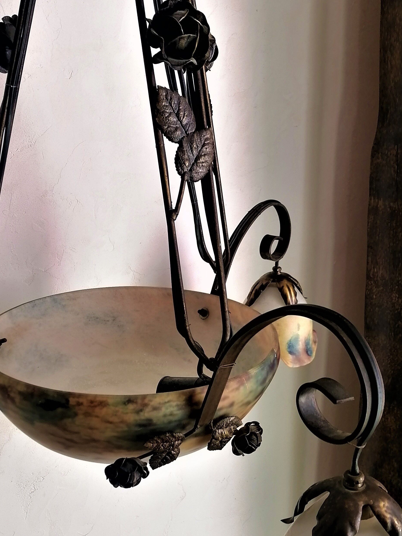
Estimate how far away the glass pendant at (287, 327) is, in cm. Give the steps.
Edge pixels: (260, 277), (313, 359)
True size ≈ 15.4 cm
Apparent size = √((313 − 260)² + (359 − 277)²) = 98 px
Focal length ≈ 650 px
Depth = focal length × true size / apparent size = 650 × 15.4 / 98 = 102.1 cm
